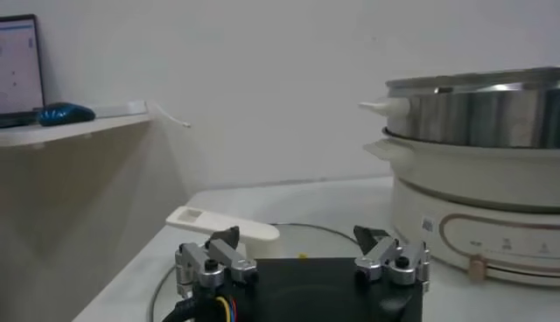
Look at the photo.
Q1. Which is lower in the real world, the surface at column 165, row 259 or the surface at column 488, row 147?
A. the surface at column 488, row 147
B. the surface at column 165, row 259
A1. B

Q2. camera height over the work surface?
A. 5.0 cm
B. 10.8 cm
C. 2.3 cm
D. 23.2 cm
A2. D

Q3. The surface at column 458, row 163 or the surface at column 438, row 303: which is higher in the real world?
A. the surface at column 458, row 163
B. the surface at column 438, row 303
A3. A

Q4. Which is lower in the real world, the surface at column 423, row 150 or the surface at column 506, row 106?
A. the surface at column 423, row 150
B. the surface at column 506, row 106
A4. A

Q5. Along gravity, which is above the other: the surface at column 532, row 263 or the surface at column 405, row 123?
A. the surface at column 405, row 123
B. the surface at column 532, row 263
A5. A

